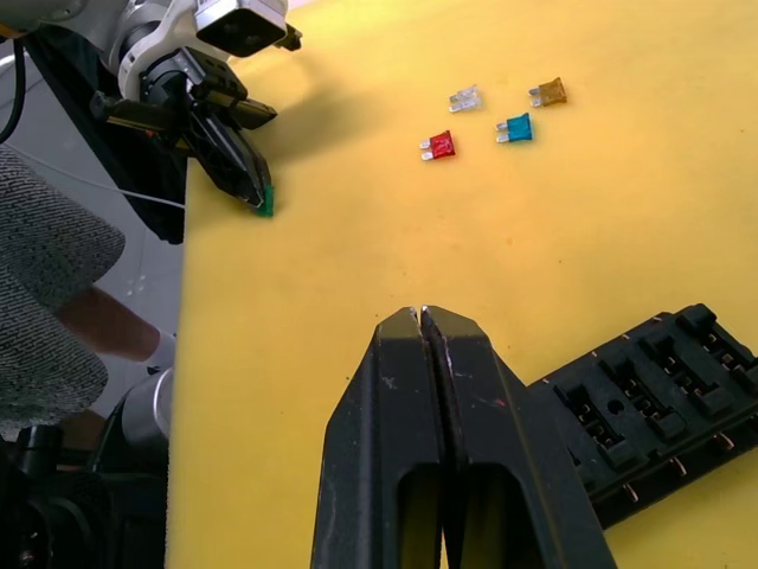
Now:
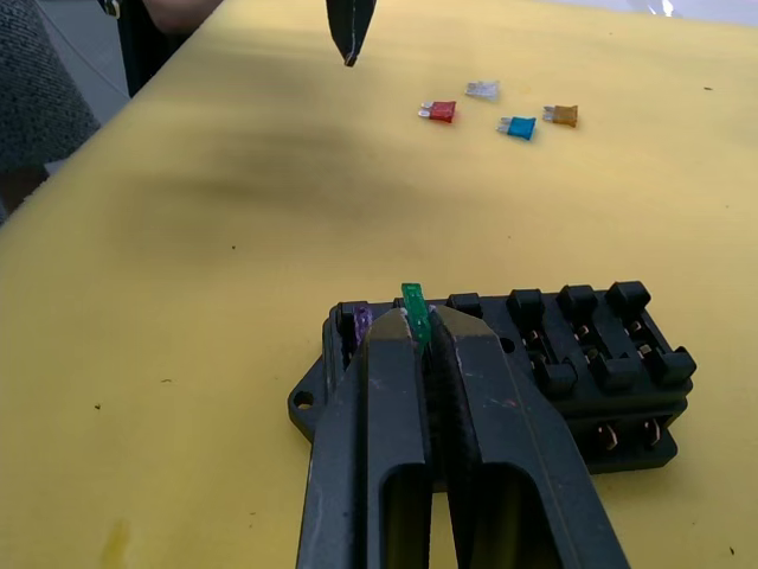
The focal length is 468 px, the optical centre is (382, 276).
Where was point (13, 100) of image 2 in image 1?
[43, 249]
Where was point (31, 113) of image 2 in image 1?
[61, 252]
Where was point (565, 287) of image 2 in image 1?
[639, 332]
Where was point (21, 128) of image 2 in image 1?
[61, 268]
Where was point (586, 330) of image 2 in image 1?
[673, 360]
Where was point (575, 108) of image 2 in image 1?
[558, 81]
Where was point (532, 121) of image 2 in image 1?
[526, 117]
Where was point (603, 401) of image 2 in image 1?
[710, 426]
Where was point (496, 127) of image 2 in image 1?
[496, 139]
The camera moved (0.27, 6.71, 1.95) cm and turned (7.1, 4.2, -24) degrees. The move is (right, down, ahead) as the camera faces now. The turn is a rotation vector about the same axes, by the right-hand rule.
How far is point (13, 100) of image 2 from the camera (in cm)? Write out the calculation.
Match in image 1: (43, 249)
Lens distortion: small
Without the rotation = (43, 249) rotated by (-7.1, -4.2, 24) degrees = (26, 157)
Disparity in y = 157 − 100 = 57 px
Pixels from centre = 157 − 276 = -119 px
Depth = (focal length × move down − pixels from centre × move ahead) / disparity = (468 × 6.71 − (-119) × 1.95) / 57 = (3140.28 − (-232.05)) / 57 = 3372.33 / 57 = 59.2 cm
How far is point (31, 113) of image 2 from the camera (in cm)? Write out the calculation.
Match in image 1: (61, 252)
Lens distortion: small
Without the rotation = (61, 252) rotated by (-7.1, -4.2, 24) degrees = (42, 168)
Disparity in y = 168 − 113 = 55 px
Pixels from centre = 168 − 276 = -108 px
Depth = (focal length × move down − pixels from centre × move ahead) / disparity = (468 × 6.71 − (-108) × 1.95) / 55 = (3140.28 − (-210.6)) / 55 = 3350.88 / 55 = 60.9 cm
